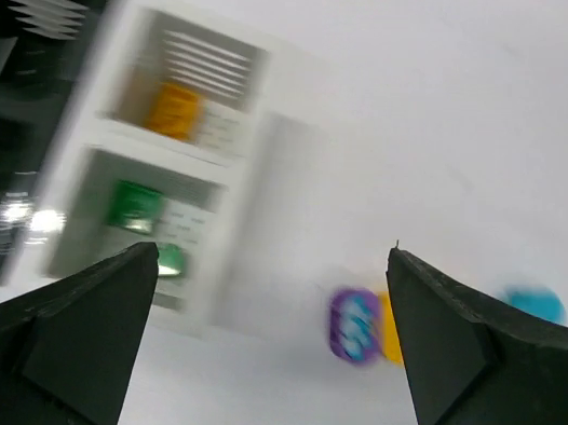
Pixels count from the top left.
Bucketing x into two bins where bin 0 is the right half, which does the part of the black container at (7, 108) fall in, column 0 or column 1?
column 1
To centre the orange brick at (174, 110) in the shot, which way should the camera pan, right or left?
left
